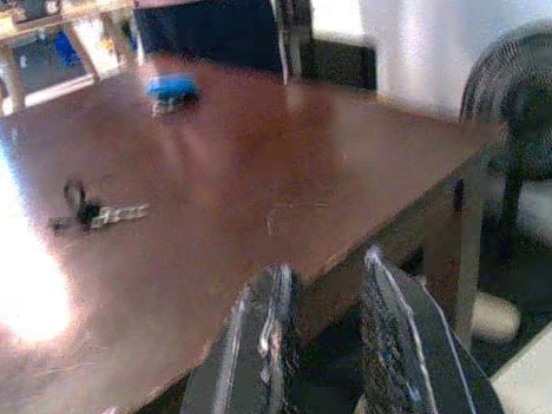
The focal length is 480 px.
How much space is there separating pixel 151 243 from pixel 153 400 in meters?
0.15

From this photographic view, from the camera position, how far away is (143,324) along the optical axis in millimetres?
327

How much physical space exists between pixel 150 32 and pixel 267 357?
1134 mm

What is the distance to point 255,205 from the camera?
0.43 meters

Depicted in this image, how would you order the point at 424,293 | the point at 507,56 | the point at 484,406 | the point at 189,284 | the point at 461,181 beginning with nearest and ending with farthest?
the point at 484,406 → the point at 424,293 → the point at 189,284 → the point at 461,181 → the point at 507,56

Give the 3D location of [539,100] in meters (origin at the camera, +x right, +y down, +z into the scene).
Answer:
(0.567, -0.229, 1.049)

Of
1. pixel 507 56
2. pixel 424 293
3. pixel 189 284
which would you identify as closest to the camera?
pixel 424 293

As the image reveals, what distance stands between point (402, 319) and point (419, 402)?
0.054ft

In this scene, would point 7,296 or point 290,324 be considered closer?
point 290,324

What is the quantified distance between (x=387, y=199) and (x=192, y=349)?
0.20m

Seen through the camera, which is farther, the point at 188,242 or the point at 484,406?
the point at 188,242

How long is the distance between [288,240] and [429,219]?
0.475 feet

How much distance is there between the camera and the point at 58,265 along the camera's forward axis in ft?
1.32

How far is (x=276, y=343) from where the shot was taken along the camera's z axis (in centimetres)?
8.3

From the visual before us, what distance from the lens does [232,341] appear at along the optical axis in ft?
0.28

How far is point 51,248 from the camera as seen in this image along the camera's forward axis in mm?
425

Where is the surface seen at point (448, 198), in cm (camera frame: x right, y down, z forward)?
(16.0, -0.8, 45.3)

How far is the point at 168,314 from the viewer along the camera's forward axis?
33.2 centimetres

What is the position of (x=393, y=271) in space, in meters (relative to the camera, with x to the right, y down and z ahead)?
(0.024, 0.013, 0.099)

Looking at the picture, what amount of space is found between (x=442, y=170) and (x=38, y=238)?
0.37 m

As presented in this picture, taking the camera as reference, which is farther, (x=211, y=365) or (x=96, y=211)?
(x=96, y=211)

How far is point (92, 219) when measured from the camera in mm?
452

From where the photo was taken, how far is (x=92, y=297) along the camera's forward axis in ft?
1.18
